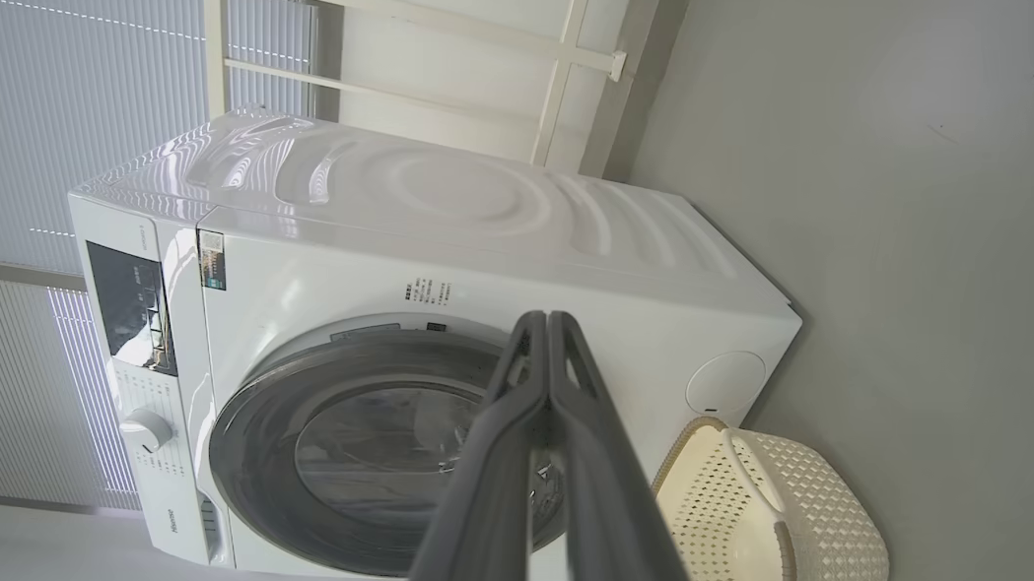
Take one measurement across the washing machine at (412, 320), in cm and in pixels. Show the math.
True size ≈ 80.0 cm
Endpoints: (114, 394), (730, 243)
Size in pixels = sqrt((730 - 114)^2 + (394 - 243)^2) = 634 px
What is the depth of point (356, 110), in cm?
120.2
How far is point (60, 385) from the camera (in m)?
1.57
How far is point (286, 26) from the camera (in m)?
1.11
